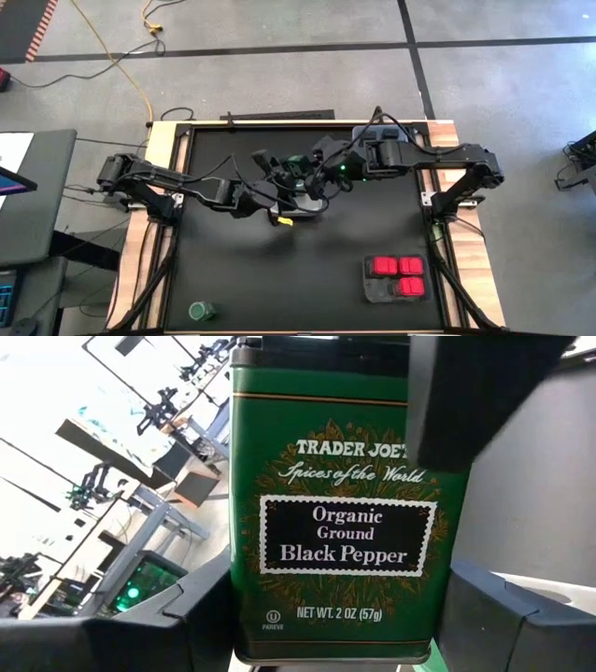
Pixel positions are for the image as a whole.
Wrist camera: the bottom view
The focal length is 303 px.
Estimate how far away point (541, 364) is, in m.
0.043
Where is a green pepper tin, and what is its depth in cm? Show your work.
Pixel: (336, 504)
Endpoints: (231, 502), (462, 500)
Size in pixels = sqrt((462 - 231)^2 + (502 - 500)^2) = 231 px
Physical size ≈ 5.5 cm
Distance from the camera = focal length * physical size / size in pixels = 303 * 5.5 / 231 = 7.2 cm
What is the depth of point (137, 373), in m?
3.003
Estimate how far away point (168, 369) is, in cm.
312.7
